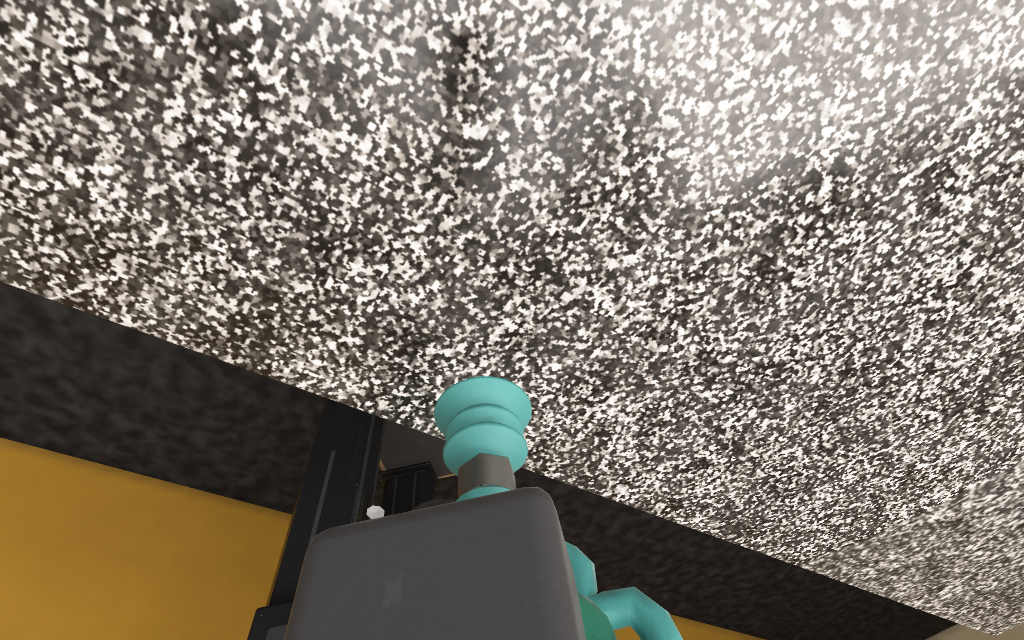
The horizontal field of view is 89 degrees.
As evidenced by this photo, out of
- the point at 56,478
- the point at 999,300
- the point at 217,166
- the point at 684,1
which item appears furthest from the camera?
the point at 56,478

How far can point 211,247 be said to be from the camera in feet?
1.11

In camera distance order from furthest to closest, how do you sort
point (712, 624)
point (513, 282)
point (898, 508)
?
point (712, 624) → point (898, 508) → point (513, 282)

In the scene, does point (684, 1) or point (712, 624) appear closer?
point (684, 1)

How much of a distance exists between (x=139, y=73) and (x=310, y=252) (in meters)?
0.13

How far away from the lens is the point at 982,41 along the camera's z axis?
1.013ft

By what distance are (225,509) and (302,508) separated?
105.6cm

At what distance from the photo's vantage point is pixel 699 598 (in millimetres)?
2432

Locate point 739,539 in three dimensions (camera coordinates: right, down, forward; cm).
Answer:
(26.3, 25.4, 60.1)

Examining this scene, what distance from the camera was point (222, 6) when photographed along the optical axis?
26.6 centimetres

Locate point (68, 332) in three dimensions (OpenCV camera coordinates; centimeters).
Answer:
(-112.9, 3.2, 132.3)

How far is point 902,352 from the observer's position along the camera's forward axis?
451mm

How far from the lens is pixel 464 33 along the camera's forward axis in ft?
0.93

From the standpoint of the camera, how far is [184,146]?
0.30 m

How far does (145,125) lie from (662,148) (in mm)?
305

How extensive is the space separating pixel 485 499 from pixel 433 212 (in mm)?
295

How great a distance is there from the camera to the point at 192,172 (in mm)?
311

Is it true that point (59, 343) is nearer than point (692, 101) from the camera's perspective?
No

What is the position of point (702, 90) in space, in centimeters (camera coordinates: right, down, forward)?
(11.4, -13.7, 31.1)

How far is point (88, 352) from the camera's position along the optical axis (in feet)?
4.47

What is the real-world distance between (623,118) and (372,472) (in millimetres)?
841

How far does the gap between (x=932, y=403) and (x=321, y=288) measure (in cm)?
55.8
